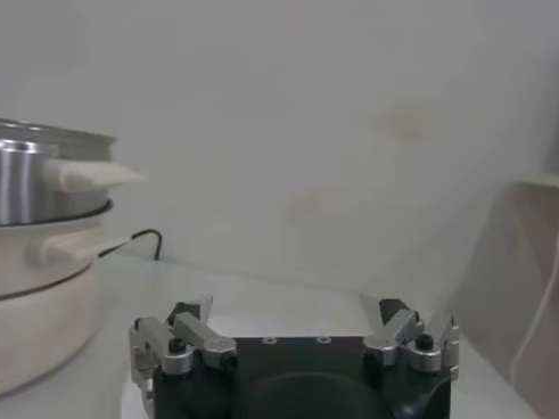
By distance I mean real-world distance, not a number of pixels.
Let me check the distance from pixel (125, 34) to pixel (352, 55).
0.369 metres

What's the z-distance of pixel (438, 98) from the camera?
0.603 metres

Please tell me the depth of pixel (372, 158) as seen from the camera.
0.617 metres

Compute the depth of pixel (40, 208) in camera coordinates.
0.283 metres

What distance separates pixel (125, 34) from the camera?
0.614 metres

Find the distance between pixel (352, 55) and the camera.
0.593 metres

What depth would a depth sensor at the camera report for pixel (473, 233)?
0.640 metres

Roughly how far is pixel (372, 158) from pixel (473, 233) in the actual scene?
0.215 metres

